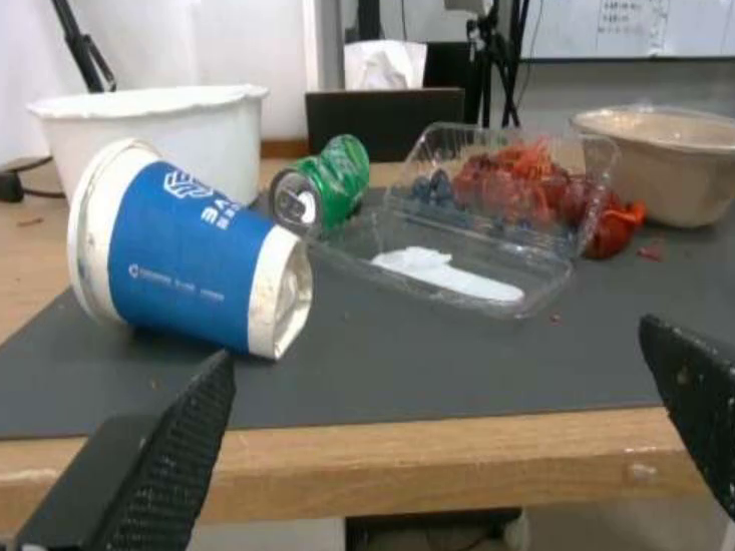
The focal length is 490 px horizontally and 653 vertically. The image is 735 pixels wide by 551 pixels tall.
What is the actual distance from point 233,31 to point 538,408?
0.69 m

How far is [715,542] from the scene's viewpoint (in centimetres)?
102.1

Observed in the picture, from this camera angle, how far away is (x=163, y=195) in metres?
0.28

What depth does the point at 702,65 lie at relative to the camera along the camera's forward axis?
2674 millimetres

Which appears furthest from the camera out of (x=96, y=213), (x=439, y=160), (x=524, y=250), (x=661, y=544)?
(x=661, y=544)

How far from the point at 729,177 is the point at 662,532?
1.03 m

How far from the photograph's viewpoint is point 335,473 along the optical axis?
213 mm

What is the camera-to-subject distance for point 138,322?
11.42 inches

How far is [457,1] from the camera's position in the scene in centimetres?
147.1

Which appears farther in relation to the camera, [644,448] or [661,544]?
[661,544]

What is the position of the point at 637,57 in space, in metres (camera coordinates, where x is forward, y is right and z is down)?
(2.497, 1.402, -0.849)

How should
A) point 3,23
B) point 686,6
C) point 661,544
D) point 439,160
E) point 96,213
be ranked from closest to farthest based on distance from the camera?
point 96,213
point 439,160
point 3,23
point 661,544
point 686,6

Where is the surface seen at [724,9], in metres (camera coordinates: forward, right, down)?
(2.446, 1.832, -1.025)

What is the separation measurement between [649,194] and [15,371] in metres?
0.50

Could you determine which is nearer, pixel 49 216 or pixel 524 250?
pixel 524 250

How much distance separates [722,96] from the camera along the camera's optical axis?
2.73 m

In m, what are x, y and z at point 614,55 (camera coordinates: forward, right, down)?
(2.487, 1.273, -0.850)

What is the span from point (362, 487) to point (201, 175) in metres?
0.33

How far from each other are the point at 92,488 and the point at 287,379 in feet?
0.64

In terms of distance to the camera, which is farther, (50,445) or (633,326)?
(633,326)

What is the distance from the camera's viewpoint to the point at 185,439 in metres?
0.09

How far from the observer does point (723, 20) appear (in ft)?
8.08

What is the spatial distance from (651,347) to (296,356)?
211 millimetres
